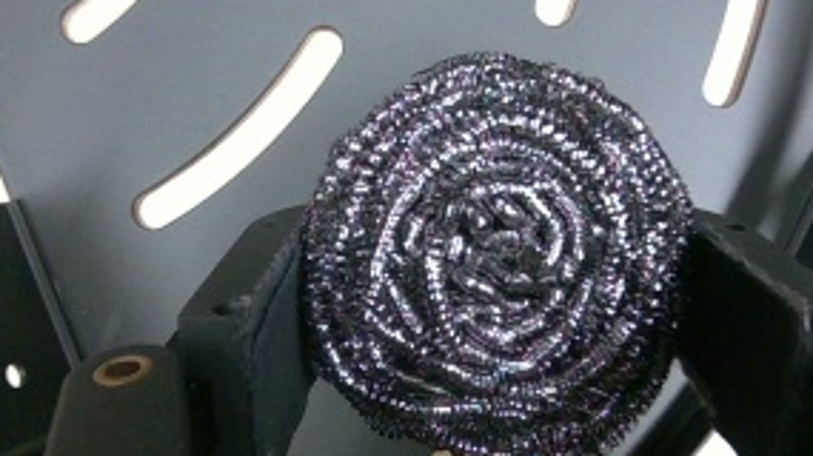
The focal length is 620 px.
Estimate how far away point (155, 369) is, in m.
0.07
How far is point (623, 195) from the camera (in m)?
0.09
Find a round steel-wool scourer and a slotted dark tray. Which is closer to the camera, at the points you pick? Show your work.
Round steel-wool scourer: pixel (500, 215), depth ≈ 8.3 cm
Slotted dark tray: pixel (101, 112), depth ≈ 12.8 cm
Comparison: 8.3 < 12.8
Answer: round steel-wool scourer
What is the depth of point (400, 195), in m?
0.08
